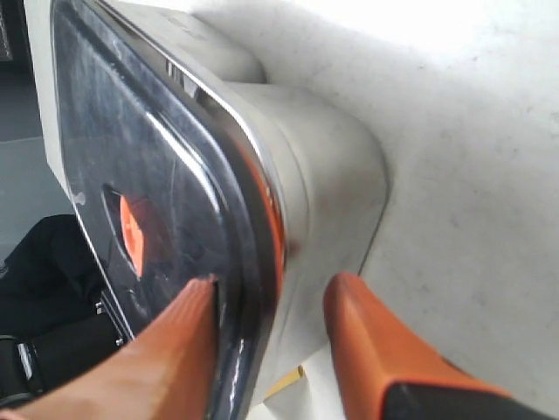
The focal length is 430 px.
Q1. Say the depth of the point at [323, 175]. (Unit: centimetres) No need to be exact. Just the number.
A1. 13

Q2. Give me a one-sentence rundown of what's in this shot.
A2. Two orange gripper fingers are next to a glossy dark panel with a pale rounded body behind it, against a light, speckled surface.

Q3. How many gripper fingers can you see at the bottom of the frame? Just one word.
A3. Two

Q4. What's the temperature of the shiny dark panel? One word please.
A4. Unknown

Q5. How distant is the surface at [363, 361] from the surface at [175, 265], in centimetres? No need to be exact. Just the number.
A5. 8

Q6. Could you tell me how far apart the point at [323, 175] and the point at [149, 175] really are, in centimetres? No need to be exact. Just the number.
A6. 6

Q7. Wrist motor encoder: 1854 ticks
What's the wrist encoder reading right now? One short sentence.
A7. The wrist encoder reads 1854 ticks.

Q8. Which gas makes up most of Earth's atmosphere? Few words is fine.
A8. Nitrogen, about 78%

